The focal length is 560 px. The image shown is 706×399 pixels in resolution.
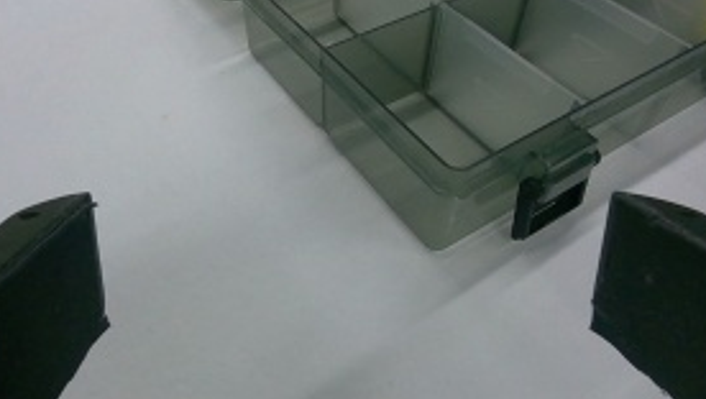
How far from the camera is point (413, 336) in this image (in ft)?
0.536

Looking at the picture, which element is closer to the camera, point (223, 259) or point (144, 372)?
point (144, 372)

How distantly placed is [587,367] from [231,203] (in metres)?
0.119

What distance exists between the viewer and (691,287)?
0.081 metres

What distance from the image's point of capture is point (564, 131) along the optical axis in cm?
16.0

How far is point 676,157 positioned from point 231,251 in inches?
6.48

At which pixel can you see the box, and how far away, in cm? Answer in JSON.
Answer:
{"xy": [479, 49], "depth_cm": 19.0}

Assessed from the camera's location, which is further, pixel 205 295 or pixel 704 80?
pixel 704 80

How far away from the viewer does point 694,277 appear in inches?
3.17

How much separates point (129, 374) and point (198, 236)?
0.158 feet

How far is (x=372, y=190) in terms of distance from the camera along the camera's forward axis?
0.644ft

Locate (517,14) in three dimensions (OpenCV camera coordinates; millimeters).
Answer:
(64, -73, 221)

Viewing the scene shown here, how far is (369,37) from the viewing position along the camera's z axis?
0.186 metres

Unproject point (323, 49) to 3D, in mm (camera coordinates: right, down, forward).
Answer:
(-10, -48, 175)

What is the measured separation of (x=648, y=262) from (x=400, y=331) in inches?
3.42

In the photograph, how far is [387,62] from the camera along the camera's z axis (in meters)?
0.200

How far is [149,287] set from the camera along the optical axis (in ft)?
0.551

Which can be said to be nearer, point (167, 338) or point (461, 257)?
point (167, 338)
